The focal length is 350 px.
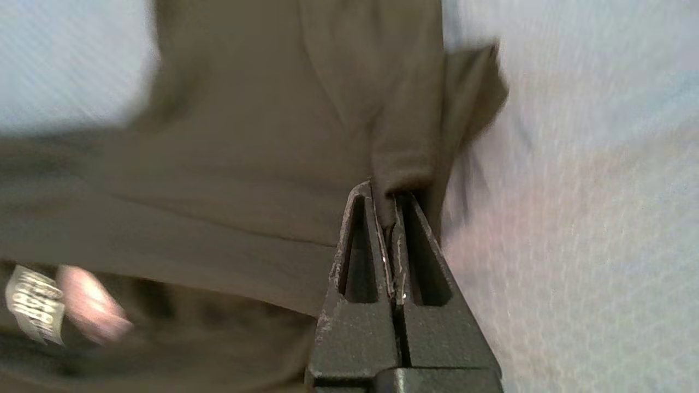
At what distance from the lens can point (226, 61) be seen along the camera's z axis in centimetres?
21.4

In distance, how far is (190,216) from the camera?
21.8 cm

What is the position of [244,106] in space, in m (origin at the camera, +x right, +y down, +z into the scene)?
(-0.064, -0.055, 0.211)

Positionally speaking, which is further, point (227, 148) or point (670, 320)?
point (227, 148)

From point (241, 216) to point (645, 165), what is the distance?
205 millimetres

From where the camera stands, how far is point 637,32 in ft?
0.527

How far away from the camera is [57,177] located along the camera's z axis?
0.784 ft

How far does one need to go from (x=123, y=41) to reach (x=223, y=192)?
145 mm

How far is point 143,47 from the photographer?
9.65 inches

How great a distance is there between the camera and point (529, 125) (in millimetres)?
172

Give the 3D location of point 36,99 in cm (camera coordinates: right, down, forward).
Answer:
(-24.3, -7.6, 27.1)

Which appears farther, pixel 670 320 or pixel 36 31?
pixel 36 31

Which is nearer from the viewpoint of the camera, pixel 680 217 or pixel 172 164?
pixel 680 217

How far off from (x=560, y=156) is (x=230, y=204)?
0.179 meters

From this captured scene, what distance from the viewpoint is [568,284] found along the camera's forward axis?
163 mm

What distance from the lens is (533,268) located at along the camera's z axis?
0.168 m

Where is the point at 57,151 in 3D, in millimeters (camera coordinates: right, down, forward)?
(-202, -32, 241)

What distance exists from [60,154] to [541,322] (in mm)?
313

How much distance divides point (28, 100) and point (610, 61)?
390mm

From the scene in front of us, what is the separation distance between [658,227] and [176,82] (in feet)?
0.881

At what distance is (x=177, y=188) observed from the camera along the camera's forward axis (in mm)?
219
